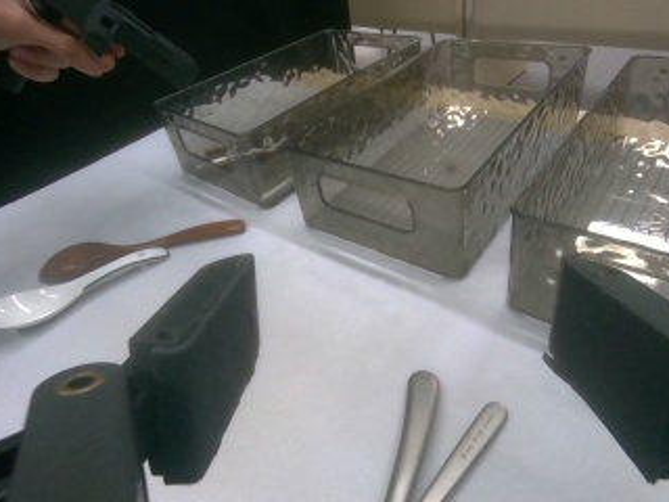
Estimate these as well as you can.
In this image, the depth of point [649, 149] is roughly 0.385 m.
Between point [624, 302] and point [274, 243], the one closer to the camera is point [624, 302].
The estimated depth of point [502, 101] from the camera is 0.476 m.
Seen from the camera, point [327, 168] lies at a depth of 0.324 m.
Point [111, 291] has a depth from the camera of 0.376 m.
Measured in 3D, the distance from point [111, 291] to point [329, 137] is 0.218 m.
